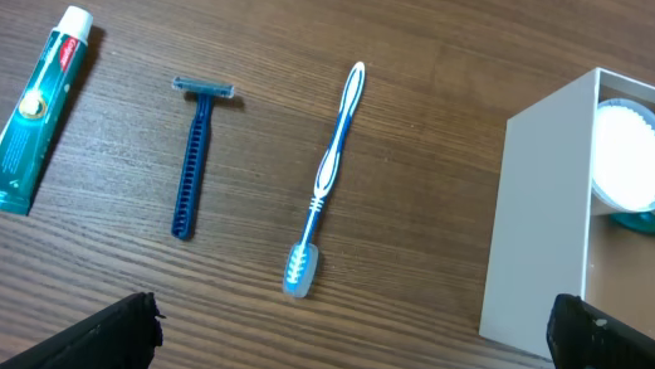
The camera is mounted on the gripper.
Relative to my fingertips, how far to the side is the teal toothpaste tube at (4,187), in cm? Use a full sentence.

To be in line with the teal toothpaste tube at (4,187), the fingertips should slide 22.4 centimeters left.

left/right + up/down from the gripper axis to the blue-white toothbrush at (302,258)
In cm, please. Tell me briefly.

Move the gripper 3.5 centimeters left and 10.2 centimeters down.

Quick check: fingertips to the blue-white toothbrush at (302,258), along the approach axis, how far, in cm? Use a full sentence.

The remaining forward travel before the fingers are even with the blue-white toothbrush at (302,258) is 15.0 centimeters.

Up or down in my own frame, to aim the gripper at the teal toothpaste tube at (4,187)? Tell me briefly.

It's down.

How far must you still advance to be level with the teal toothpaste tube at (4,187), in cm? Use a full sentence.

The remaining forward travel before the fingers are even with the teal toothpaste tube at (4,187) is 15.6 centimeters.

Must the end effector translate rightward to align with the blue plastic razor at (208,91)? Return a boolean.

False

